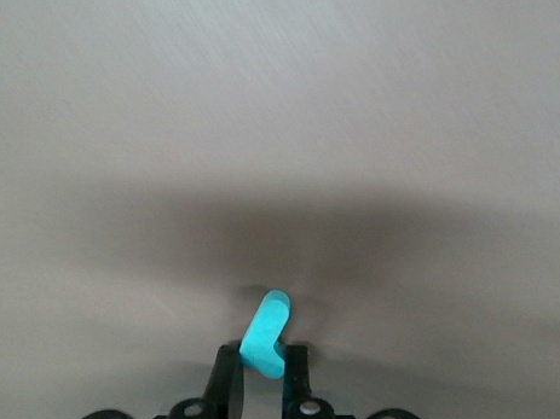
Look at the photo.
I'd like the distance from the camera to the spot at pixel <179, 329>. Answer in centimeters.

16.3 cm

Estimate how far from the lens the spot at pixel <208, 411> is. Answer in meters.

0.119 m

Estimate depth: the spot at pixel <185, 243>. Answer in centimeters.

15.7 cm

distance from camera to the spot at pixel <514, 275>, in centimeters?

15.7 cm

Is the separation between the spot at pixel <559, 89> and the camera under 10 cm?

no

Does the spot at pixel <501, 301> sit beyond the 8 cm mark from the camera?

yes

